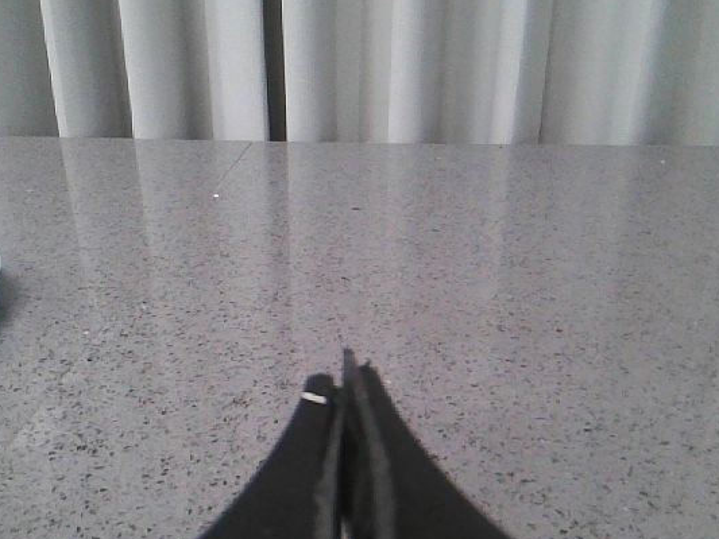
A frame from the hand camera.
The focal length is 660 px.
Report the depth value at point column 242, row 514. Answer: 7.4 centimetres
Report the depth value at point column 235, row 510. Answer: 7.5 centimetres
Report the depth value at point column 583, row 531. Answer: 22.8 centimetres
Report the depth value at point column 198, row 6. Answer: 71.2 centimetres
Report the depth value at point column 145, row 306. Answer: 36.7 centimetres
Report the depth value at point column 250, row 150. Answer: 69.4 centimetres
